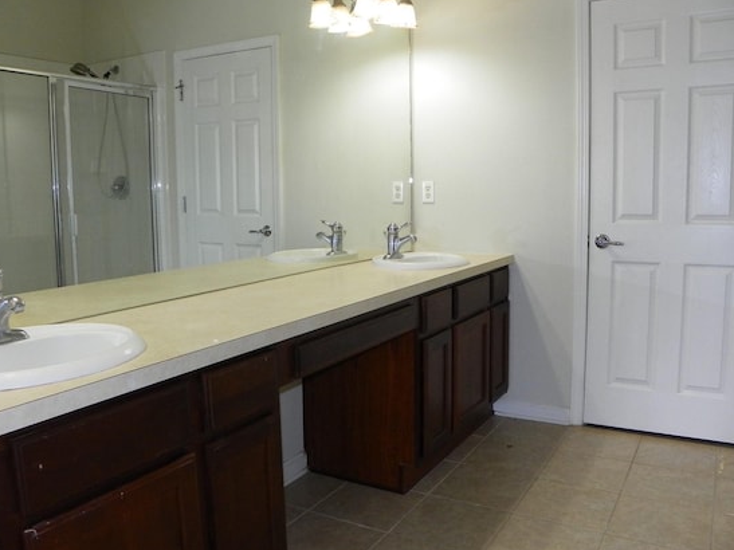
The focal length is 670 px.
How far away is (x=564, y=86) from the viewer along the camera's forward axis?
3.07 meters

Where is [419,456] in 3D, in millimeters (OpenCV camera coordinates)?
(197, 686, 2542)

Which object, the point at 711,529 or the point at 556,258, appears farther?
the point at 556,258

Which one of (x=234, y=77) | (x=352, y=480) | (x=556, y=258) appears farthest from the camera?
(x=556, y=258)

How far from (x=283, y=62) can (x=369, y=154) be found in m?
0.76

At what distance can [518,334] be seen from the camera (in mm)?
3317

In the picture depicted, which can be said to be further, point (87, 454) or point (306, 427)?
point (306, 427)

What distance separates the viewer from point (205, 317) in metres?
1.76

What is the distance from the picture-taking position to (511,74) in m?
3.17

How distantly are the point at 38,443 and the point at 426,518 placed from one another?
1557mm

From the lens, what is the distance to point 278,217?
2508 mm

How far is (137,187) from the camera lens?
6.12 feet

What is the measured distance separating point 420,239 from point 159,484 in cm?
233

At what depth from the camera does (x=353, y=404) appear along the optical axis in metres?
2.60

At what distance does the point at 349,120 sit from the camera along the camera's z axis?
3032 millimetres

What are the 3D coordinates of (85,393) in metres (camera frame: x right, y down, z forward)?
(-0.49, 0.20, 1.15)

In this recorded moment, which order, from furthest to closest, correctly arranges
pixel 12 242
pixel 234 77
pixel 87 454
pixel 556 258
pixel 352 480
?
pixel 556 258 → pixel 352 480 → pixel 234 77 → pixel 12 242 → pixel 87 454

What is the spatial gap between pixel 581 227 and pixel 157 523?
235cm

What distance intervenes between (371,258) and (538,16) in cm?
135

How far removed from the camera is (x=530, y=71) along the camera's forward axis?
3129 mm

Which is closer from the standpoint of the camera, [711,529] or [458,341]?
[711,529]

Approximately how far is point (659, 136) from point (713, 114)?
216mm

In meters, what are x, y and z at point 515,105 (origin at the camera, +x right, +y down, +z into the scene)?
(0.70, -0.80, 3.17)
